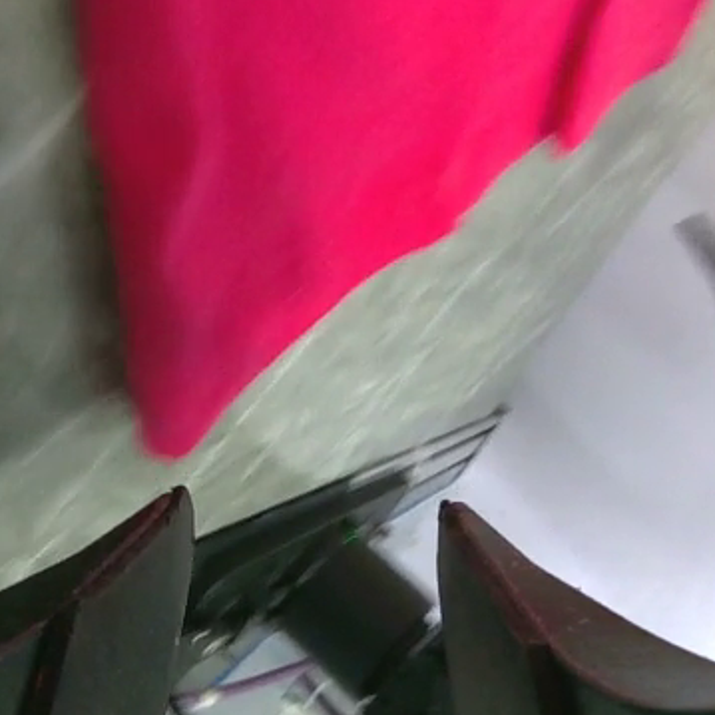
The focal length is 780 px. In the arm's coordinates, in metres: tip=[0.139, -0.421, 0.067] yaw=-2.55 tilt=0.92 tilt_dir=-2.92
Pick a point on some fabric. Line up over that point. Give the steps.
Fabric: at (303, 104)
Where the gripper would land: (161, 385)
Gap right in the image ≈ 0.053 m
Gap up in the image ≈ 0.032 m
Image right, in the arm's axes = (cos(yaw), sin(yaw)) = (cos(-2.55), sin(-2.55)) = (-0.830, -0.558)
Image up, in the arm's axes = (-sin(yaw), cos(yaw)) = (0.558, -0.830)
Move = gap right × image right + gap up × image up = 0.053 × (-0.830, -0.558) + 0.032 × (0.558, -0.830) = (-0.026, -0.056) m
Goal = tip + move = (0.139, -0.421) + (-0.026, -0.056) = (0.113, -0.477) m
Length of the move = √((-0.026)² + (-0.056)²) = 0.062 m
Lined up already (within 0.02 m)? 0.062 ≥ 0.02, so no
